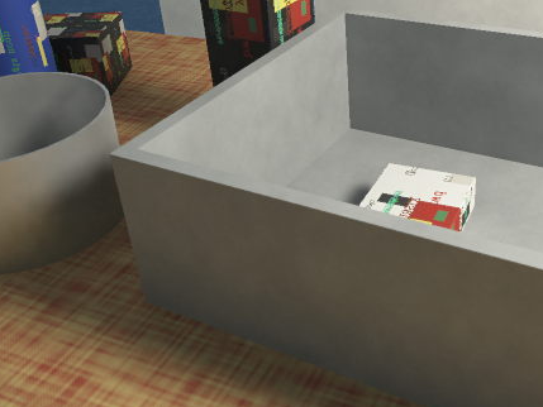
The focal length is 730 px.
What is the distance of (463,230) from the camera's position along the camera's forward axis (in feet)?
1.818

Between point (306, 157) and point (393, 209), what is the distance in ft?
0.451

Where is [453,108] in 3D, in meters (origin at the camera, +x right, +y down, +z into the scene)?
(0.163, -0.085, 0.639)

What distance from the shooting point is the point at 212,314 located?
0.491 meters

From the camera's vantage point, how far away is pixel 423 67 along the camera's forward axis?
63.5 centimetres

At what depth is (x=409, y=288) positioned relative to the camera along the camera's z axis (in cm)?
38.0

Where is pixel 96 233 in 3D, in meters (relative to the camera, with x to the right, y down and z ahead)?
(-0.138, 0.023, 0.594)

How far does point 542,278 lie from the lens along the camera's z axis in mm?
330

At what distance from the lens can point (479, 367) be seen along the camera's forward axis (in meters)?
0.381

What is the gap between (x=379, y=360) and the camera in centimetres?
42.3

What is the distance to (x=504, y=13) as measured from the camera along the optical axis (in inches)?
41.08
